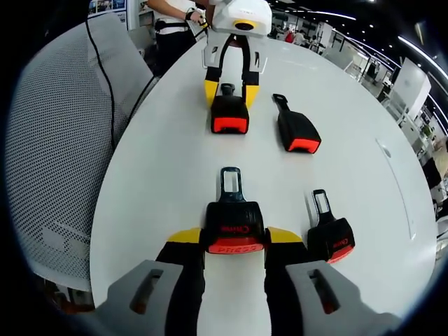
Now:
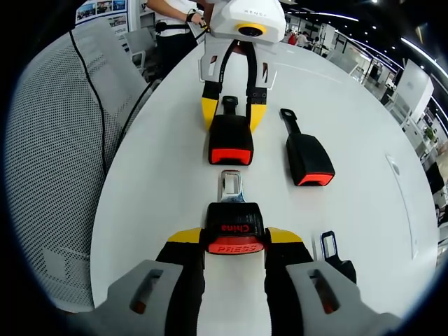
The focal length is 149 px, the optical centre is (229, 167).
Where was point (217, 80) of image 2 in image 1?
[217, 66]
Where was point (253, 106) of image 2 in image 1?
[247, 86]
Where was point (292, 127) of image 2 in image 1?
[283, 107]
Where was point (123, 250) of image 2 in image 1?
[128, 209]
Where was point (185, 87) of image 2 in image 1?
[187, 77]
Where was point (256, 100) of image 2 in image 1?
[250, 82]
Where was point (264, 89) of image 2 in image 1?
[257, 73]
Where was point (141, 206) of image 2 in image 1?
[149, 169]
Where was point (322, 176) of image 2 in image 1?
[309, 142]
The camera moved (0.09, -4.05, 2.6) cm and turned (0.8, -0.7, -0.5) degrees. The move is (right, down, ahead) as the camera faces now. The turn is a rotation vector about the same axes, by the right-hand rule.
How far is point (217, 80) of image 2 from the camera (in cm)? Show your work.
In image 1: (217, 66)
Lens distortion: too large to triangulate
Estimated depth ≈ 15.9 cm
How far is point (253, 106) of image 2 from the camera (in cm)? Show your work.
In image 1: (247, 86)
Lens distortion: too large to triangulate
Estimated depth ≈ 17.9 cm
